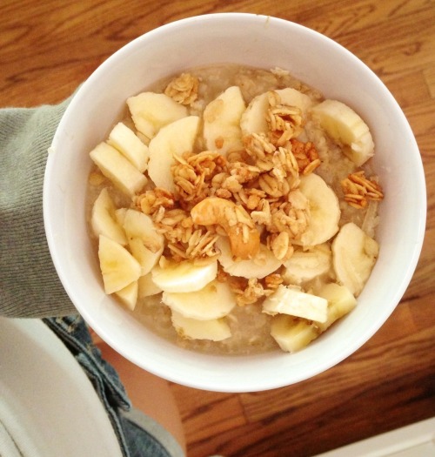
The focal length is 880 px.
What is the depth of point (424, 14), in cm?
52.9
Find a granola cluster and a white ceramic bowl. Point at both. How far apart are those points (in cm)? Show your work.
Granola cluster: pixel (360, 190), depth ≈ 37.5 cm
White ceramic bowl: pixel (250, 52), depth ≈ 38.1 cm
Gap in the image plane ≈ 7.5 cm
Depth gap = 38.1 − 37.5 = 0.6 cm
Total distance = √(gap in the image plane² + depth gap²) = √(7.5² + 0.6²) = 7.5 cm
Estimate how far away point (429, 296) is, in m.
0.55
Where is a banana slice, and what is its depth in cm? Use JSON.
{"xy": [170, 147], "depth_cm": 37.3}
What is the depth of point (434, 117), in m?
0.53
